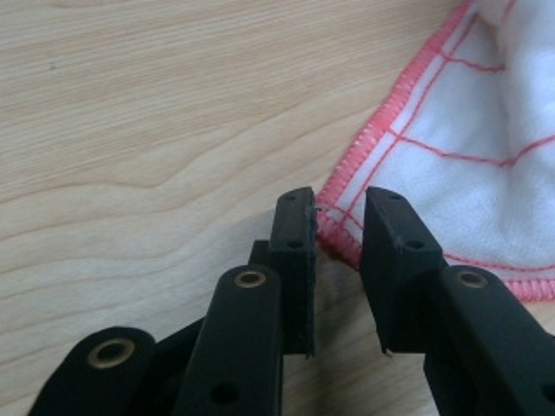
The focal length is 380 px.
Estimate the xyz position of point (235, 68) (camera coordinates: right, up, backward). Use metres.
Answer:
(-0.016, 0.055, -0.149)

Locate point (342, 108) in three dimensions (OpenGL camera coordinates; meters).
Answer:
(0.024, 0.037, -0.137)

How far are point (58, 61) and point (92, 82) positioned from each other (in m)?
0.02

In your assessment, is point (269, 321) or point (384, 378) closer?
point (269, 321)

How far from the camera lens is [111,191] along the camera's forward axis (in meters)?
0.12

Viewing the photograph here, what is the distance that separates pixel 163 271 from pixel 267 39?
0.10 m

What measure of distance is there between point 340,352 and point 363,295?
0.66 inches

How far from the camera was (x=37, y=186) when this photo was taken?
127 mm

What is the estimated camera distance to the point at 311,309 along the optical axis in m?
0.08

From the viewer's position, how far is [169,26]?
162mm

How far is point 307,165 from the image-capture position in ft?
0.41

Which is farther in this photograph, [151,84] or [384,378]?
[151,84]

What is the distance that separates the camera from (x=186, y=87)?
0.475 feet

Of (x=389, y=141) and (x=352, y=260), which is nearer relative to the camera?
(x=352, y=260)

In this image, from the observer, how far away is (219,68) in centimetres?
14.9

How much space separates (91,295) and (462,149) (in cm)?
12.6

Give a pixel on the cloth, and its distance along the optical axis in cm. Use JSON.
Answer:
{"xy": [543, 156], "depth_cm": 11.6}

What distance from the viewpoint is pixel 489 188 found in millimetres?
118
